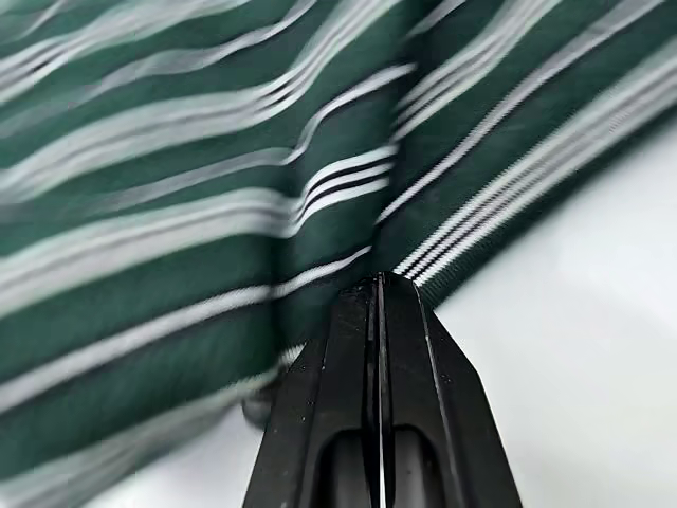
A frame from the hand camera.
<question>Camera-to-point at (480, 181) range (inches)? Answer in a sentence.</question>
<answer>The estimated depth of the point at (480, 181) from the camera is 4 inches.</answer>
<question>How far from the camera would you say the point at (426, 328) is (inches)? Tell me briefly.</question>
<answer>The scene depth at the point at (426, 328) is 3 inches.</answer>
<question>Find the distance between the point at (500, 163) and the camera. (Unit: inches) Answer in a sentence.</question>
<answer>The estimated depth of the point at (500, 163) from the camera is 4 inches.</answer>
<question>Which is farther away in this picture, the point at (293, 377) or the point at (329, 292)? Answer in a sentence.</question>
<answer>Between the point at (293, 377) and the point at (329, 292), the more distant from the lens is the point at (329, 292).</answer>
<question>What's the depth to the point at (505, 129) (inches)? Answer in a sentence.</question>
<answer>The range from the camera to the point at (505, 129) is 4 inches.</answer>
